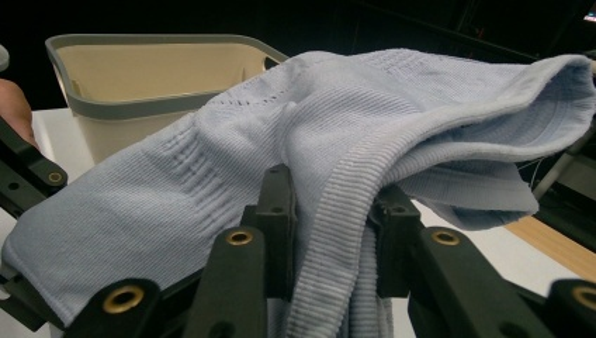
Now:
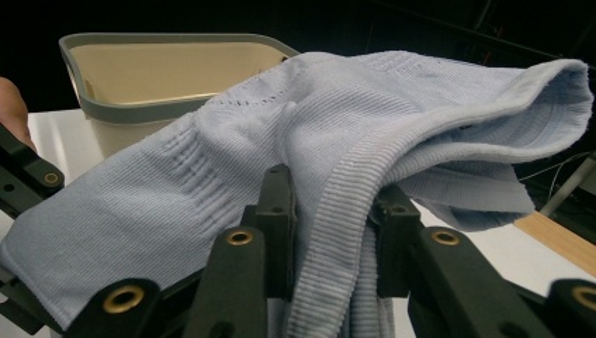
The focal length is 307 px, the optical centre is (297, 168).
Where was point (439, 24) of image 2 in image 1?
[421, 25]
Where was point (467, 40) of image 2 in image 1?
[448, 40]
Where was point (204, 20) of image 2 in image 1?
[191, 21]
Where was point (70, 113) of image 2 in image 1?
[58, 111]
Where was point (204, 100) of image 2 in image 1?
[188, 97]
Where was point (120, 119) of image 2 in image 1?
[107, 115]
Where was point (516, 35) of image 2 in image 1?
[496, 36]
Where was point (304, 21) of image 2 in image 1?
[290, 22]
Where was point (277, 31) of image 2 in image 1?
[264, 32]
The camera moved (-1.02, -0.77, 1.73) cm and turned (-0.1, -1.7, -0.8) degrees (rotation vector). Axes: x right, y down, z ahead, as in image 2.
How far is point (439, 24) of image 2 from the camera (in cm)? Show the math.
Match in image 1: (421, 25)
Lens distortion: small
Without the rotation = (421, 25) rotated by (0.1, 1.7, 0.8) degrees = (434, 24)
Disparity in x = 434 − 439 = -5 px, too small to triangulate
Depth ≈ 106.1 cm
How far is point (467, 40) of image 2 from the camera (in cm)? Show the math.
Match in image 1: (448, 40)
Lens distortion: small
Without the rotation = (448, 40) rotated by (0.1, 1.7, 0.8) degrees = (461, 40)
Disparity in x = 461 − 467 = -6 px, too small to triangulate
Depth ≈ 98.6 cm
